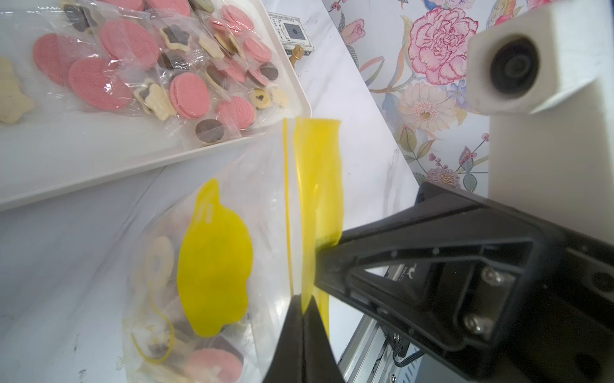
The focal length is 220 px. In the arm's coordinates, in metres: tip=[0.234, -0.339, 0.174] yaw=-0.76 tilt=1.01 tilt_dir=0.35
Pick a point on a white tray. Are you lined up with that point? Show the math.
White tray: at (132, 156)
Spot straight below the gripper: (210, 293)
Error right in the image ≈ -0.091 m
Error up in the image ≈ 0.113 m
Image right, in the arm's axes = (cos(yaw), sin(yaw)) = (cos(-0.76), sin(-0.76)) = (0.725, -0.689)
Image up, in the arm's axes = (-sin(yaw), cos(yaw)) = (0.689, 0.725)
Move = error right * image right + error up * image up = -0.091 * (0.725, -0.689) + 0.113 * (0.689, 0.725) = (0.012, 0.145) m
New position = tip + move = (0.234, -0.339) + (0.012, 0.145) = (0.246, -0.194) m
Length of the move = sqrt(0.012^2 + 0.145^2) = 0.145 m
Lined up (within 0.02 m)? 0.145 >= 0.02, so no
